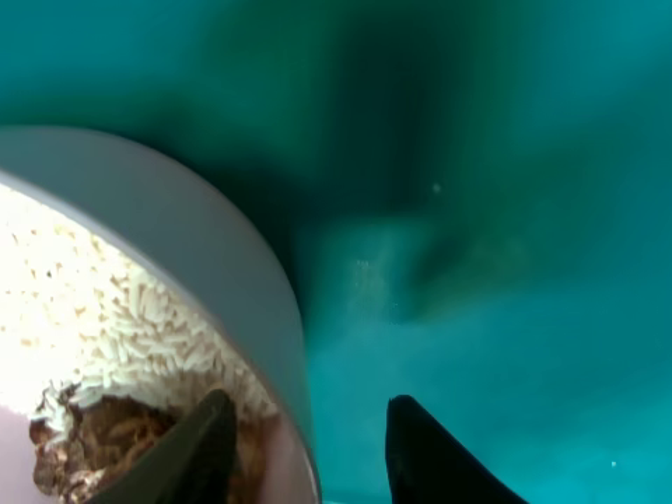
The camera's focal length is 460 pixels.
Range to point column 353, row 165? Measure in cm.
9.4 cm

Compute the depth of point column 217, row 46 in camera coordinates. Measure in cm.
8.6 cm

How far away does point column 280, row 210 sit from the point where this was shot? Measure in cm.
10.1 cm

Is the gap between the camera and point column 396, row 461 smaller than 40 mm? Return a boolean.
false

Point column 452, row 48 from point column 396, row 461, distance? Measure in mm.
76 mm

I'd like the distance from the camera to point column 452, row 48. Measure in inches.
3.2 in

